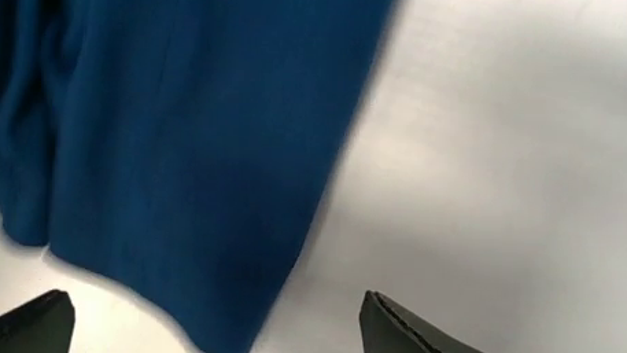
the blue t-shirt at (136, 76) L/R of the fingertips: Left
the blue t-shirt at (136, 76) offset from the fingertips along pointing direction: 8.5cm
